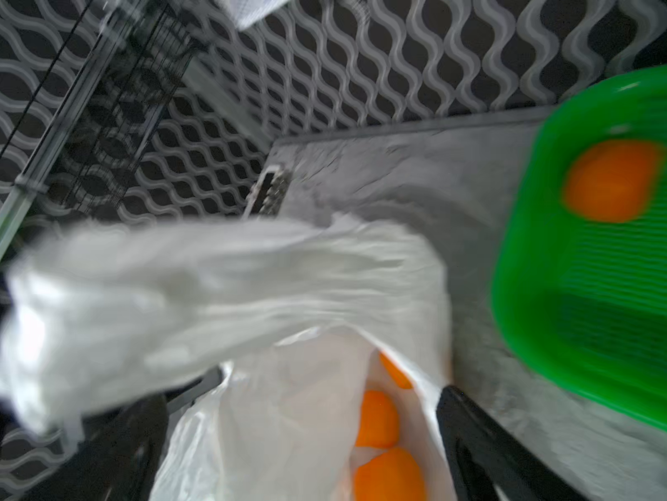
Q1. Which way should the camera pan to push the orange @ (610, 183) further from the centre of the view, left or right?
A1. Left.

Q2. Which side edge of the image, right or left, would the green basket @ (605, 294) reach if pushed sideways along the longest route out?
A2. Left.

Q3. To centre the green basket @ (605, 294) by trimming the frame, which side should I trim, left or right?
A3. Left.

